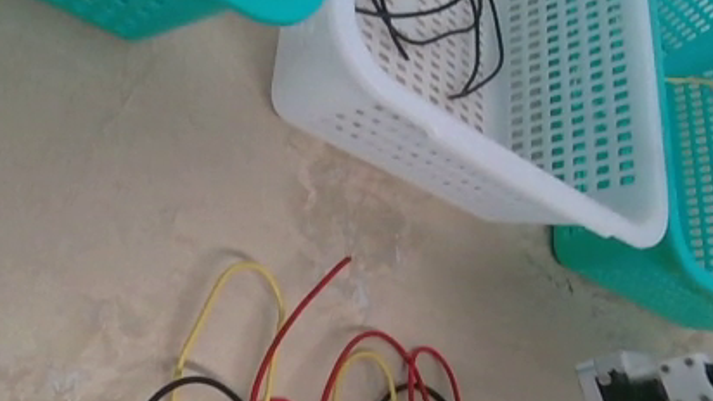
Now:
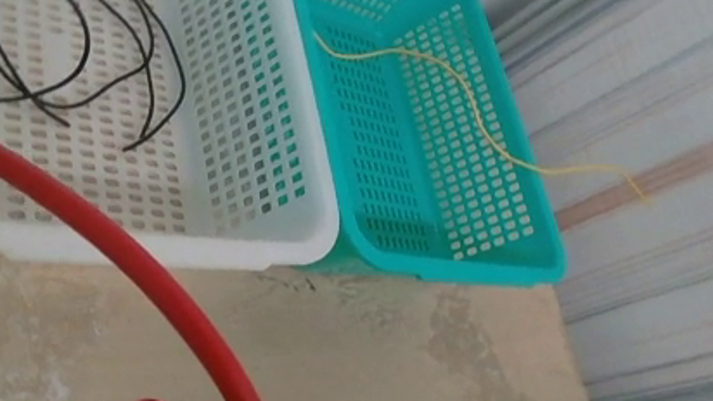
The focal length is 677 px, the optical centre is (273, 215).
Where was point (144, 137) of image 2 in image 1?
[465, 92]
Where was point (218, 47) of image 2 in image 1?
[549, 28]
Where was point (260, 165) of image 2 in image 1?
[580, 146]
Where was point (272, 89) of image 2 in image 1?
[610, 77]
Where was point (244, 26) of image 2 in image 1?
[586, 13]
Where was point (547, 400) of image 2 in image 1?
out of view
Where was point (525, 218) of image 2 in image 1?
out of view
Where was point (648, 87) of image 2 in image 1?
out of view
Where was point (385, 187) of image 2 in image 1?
hidden
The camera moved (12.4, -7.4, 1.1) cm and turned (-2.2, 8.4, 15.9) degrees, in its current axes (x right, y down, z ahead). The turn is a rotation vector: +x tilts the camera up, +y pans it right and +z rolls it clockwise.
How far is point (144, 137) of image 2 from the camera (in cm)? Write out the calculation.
Match in image 1: (465, 92)
Lens distortion: small
Without the rotation = (465, 92) rotated by (2.2, -8.4, -15.9) degrees = (320, 35)
Parallax in x = 320 - 144 = 176 px
Pixels from centre = 320 - 273 = 47 px
Depth = (focal length · move right - pixels from centre · move ahead) / parallax = (677 · 12.4 - 47 · 1.1) / 176 = (8394.8 - 51.7) / 176 = 8343.1 / 176 = 47.4 cm
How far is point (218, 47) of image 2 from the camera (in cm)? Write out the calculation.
Match in image 1: (549, 28)
Lens distortion: small
Without the rotation = (549, 28) rotated by (2.2, -8.4, -15.9) degrees = (381, -45)
Parallax in x = 381 - 218 = 163 px
Pixels from centre = 381 - 273 = 108 px
Depth = (focal length · move right - pixels from centre · move ahead) / parallax = (677 · 12.4 - 108 · 1.1) / 163 = (8394.8 - 118.8) / 163 = 8276 / 163 = 50.8 cm
